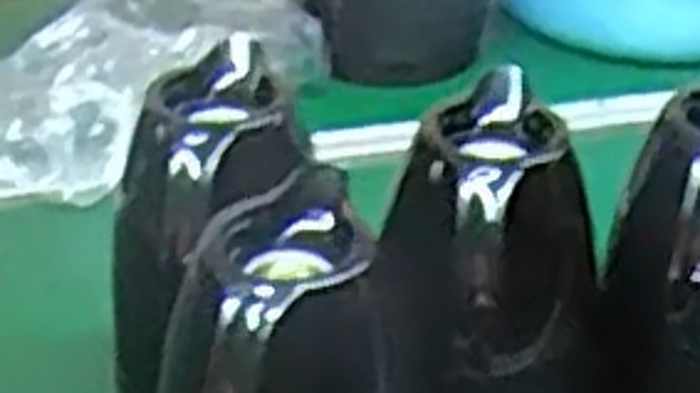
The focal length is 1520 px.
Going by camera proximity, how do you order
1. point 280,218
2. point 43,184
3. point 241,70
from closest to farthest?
point 280,218, point 241,70, point 43,184

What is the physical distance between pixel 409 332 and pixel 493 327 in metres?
0.050

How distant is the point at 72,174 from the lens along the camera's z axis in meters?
1.078

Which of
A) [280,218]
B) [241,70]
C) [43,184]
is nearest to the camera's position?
[280,218]

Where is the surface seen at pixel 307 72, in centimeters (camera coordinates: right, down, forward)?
(-3.4, -9.9, 121.9)

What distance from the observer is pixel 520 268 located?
0.769 metres

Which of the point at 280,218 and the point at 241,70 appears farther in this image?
the point at 241,70

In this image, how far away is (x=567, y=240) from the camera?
81.4cm

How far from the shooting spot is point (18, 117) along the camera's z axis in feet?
3.647

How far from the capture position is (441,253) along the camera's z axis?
2.453ft

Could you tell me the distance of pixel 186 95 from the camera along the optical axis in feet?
2.726

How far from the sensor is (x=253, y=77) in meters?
0.851

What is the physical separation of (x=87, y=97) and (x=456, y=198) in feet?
1.313

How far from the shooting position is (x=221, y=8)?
1275 millimetres

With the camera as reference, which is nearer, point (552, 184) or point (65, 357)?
point (552, 184)

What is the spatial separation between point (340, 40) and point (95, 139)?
280mm

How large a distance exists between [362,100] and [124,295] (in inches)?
17.75

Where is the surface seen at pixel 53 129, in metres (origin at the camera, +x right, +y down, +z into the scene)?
(-0.207, -0.047, 1.073)

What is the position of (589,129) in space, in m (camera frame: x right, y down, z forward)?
(0.184, -0.051, 1.159)

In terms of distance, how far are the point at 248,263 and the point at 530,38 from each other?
0.682 metres

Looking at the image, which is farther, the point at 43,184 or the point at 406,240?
the point at 43,184

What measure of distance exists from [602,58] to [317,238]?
2.293ft

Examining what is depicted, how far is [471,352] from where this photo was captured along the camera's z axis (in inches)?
29.66
